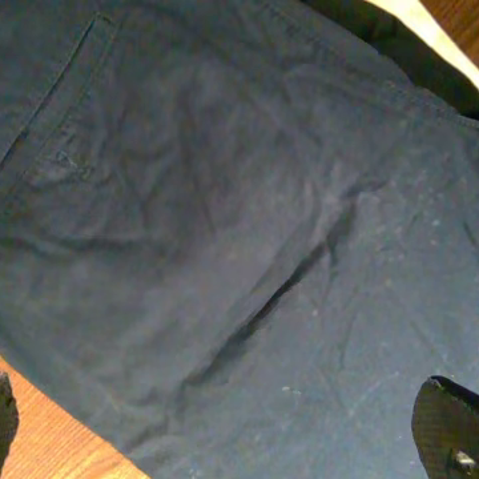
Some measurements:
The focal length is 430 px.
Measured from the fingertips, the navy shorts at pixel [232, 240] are 16.6 centimeters away.
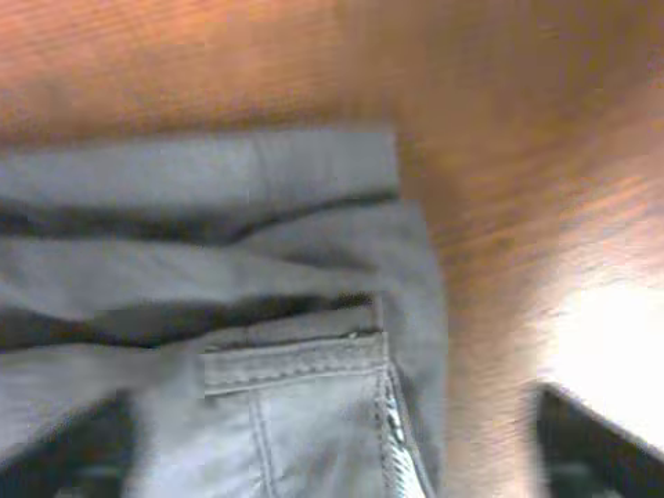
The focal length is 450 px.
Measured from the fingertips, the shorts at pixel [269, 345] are 5.0 centimeters away.
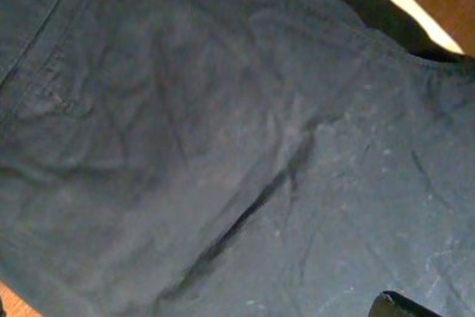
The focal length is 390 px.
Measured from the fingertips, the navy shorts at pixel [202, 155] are 16.7 centimeters away.
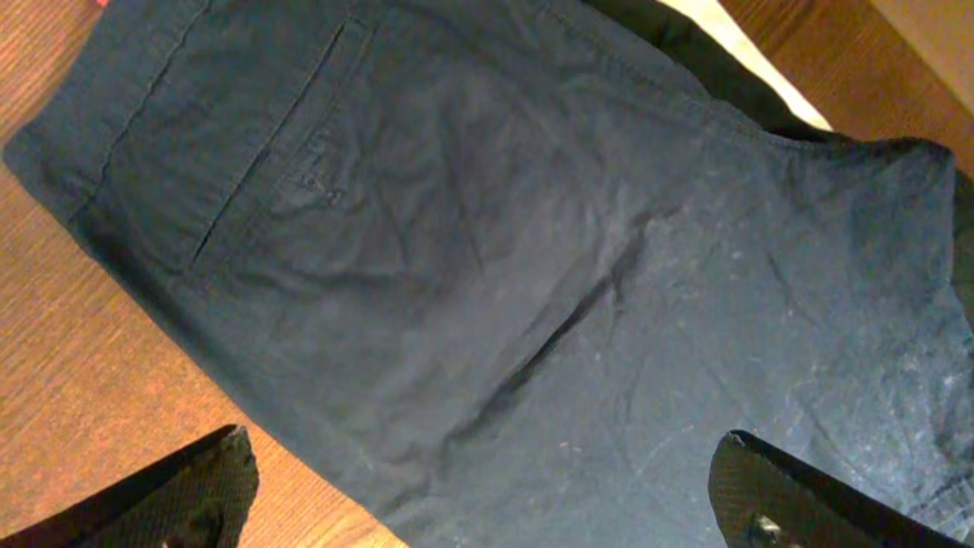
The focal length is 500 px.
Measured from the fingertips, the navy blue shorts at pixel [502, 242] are 16.8 centimeters away.
